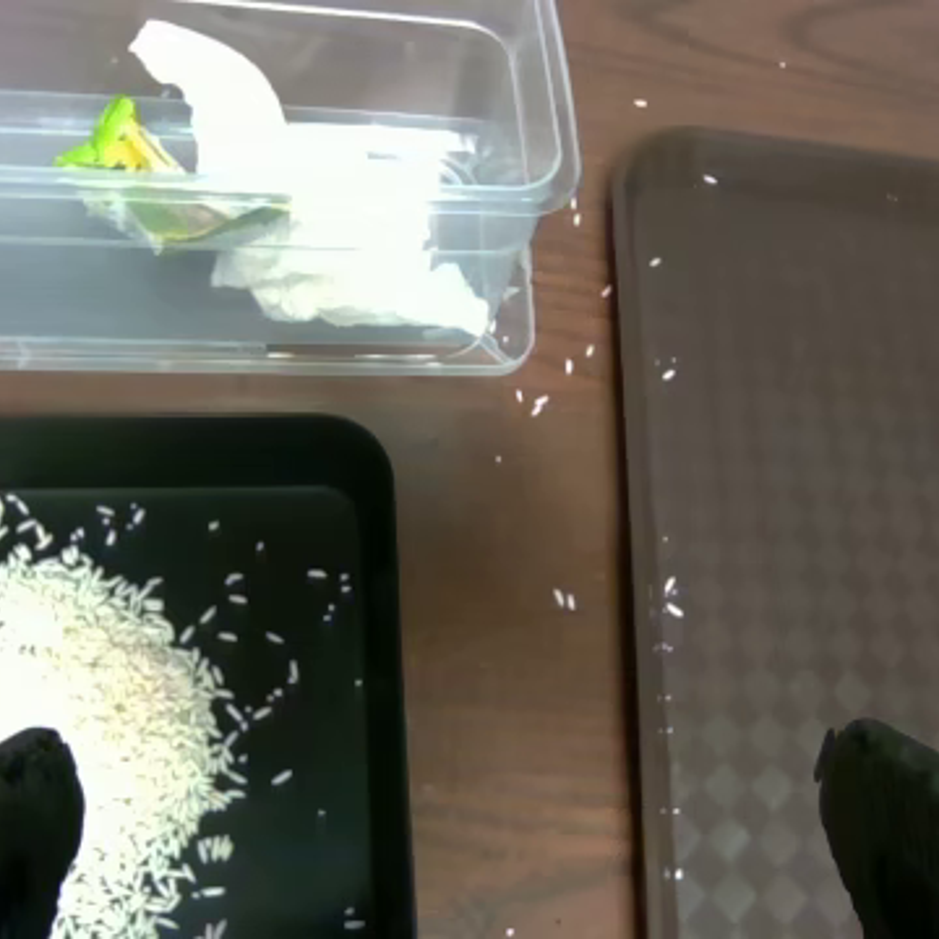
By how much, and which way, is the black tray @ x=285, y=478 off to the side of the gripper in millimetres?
59 left
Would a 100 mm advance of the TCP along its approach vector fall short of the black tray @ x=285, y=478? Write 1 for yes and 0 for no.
1
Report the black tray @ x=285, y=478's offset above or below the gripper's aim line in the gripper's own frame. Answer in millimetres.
71 down
